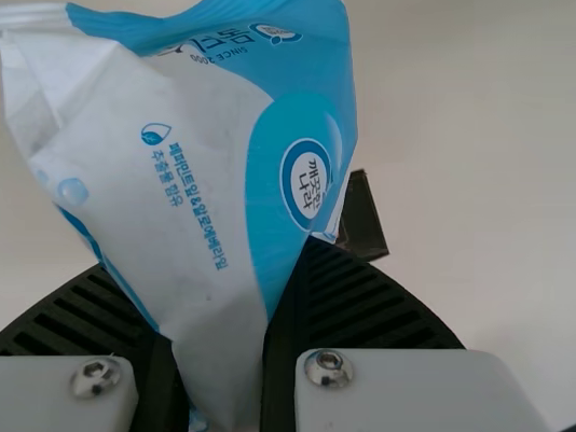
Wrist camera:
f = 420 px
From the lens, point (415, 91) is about 28.2 centimeters away.
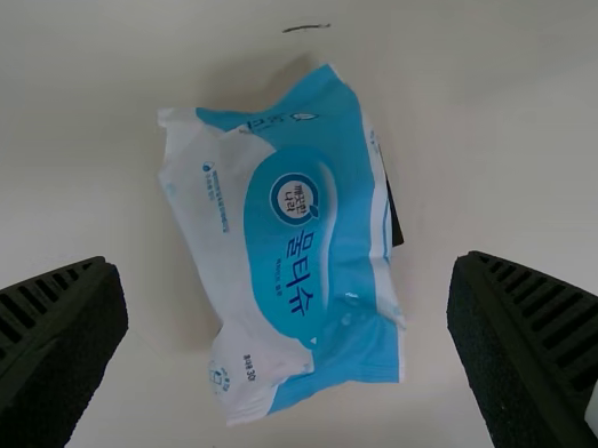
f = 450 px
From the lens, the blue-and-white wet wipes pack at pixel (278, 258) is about 16.2 centimeters away.
